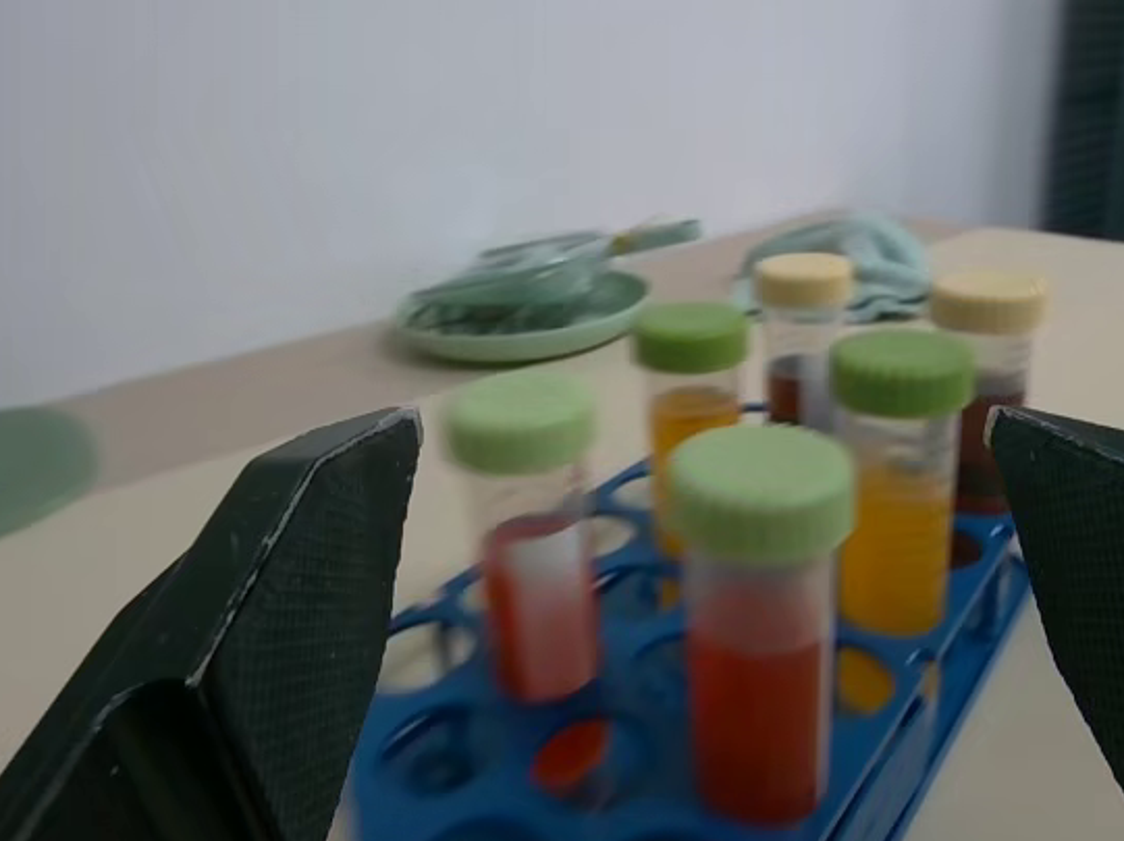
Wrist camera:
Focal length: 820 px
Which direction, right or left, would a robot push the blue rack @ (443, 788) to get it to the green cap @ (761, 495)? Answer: right
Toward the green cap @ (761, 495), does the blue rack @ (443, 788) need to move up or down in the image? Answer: up
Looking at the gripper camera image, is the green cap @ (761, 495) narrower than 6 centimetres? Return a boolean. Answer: true
